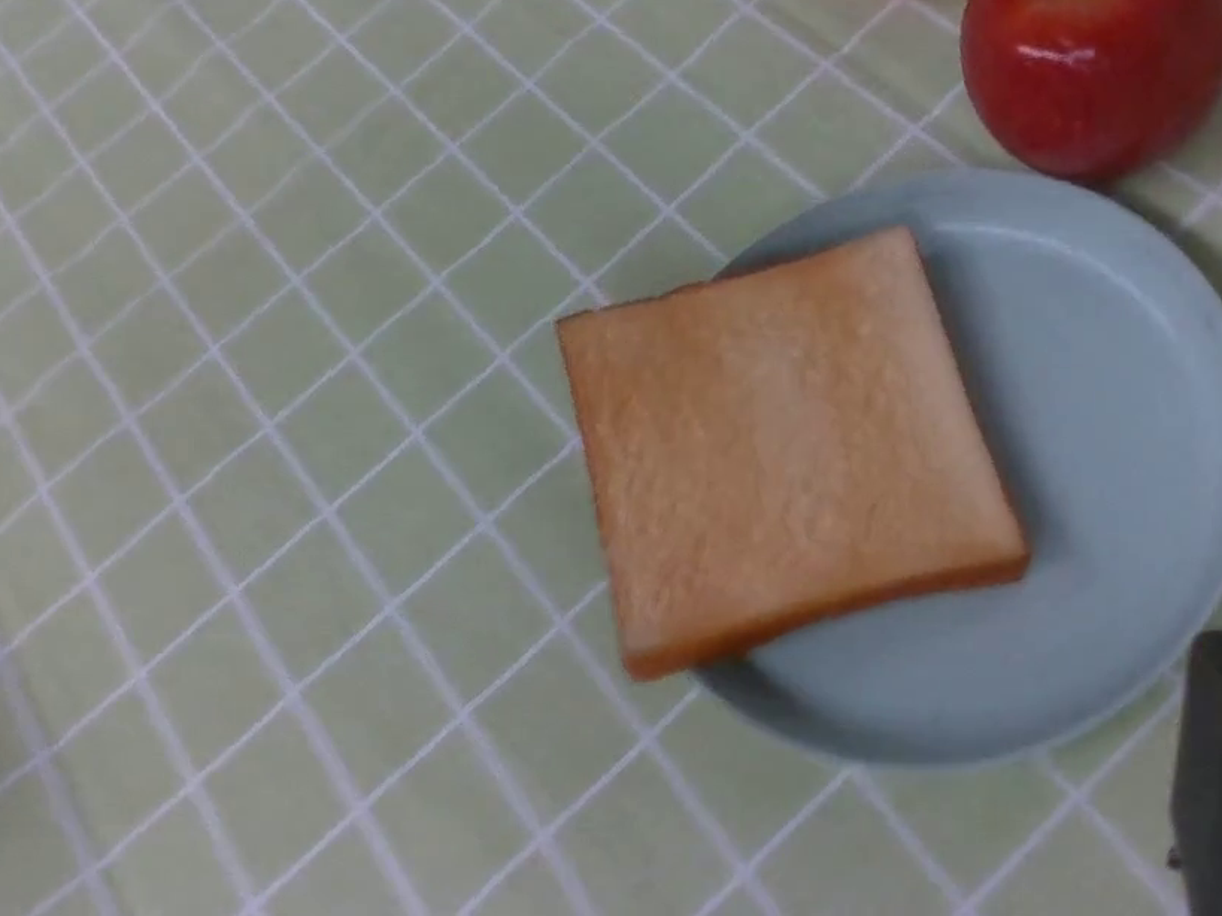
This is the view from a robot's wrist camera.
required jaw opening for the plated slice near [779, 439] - 12 cm
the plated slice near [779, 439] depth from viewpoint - 41 cm
